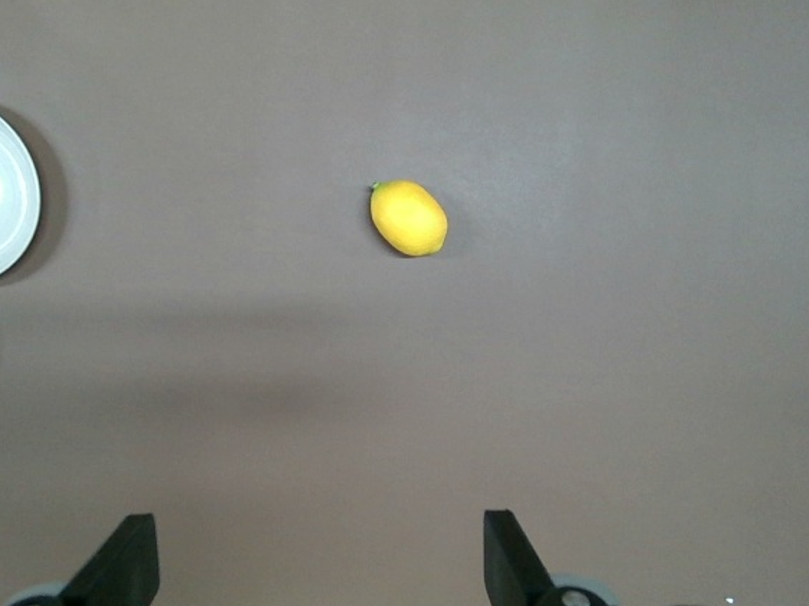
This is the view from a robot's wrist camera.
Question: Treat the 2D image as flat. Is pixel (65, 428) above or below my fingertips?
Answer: above

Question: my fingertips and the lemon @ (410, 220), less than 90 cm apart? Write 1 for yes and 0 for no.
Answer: 1

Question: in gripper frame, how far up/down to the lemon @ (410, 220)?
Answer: 10.9 cm up

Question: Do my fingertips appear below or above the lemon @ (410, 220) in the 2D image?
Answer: below

